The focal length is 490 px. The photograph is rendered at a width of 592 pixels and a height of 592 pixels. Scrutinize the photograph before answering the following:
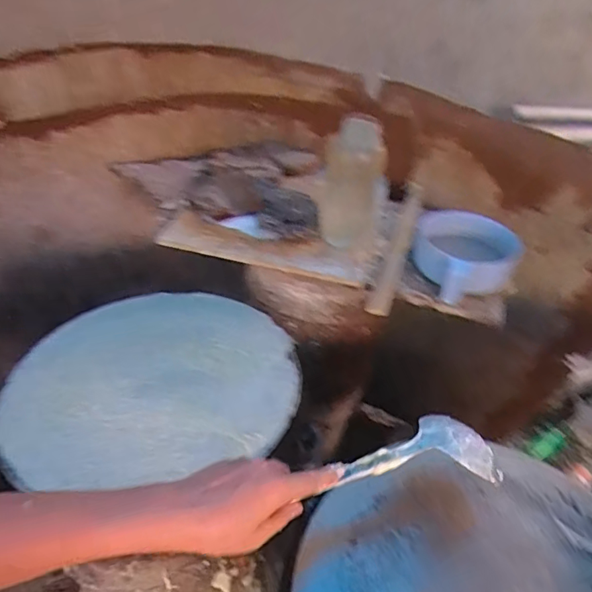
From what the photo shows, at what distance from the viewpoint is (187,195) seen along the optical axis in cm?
89.9

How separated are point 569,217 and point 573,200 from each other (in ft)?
0.111

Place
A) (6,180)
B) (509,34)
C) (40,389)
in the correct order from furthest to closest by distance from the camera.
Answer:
1. (509,34)
2. (6,180)
3. (40,389)

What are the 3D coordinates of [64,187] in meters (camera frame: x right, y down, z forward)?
(-0.465, -0.218, 0.989)

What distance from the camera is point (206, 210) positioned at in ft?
2.818

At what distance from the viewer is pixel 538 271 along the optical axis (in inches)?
39.66

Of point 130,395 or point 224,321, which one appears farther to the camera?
point 224,321

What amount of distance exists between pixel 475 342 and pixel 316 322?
461 mm

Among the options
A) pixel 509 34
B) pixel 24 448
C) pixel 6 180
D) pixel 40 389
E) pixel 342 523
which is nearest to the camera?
pixel 342 523

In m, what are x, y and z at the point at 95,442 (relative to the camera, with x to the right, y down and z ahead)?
(-0.234, 0.171, 0.572)

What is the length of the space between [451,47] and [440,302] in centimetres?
94.7

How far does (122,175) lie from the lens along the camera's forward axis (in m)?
1.010

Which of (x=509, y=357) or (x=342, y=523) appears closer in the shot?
(x=342, y=523)

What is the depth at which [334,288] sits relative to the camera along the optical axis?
2.599 feet

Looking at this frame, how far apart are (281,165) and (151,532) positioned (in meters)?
0.770

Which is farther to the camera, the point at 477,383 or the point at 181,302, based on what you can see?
the point at 477,383

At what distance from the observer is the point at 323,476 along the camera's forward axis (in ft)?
1.424

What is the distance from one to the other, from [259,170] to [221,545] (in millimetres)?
743

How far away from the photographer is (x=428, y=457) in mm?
527

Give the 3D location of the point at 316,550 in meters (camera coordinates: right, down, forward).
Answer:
(0.020, 0.249, 0.480)

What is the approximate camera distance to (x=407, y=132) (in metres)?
0.928

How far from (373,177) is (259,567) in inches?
23.31

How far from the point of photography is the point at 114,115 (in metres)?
0.962
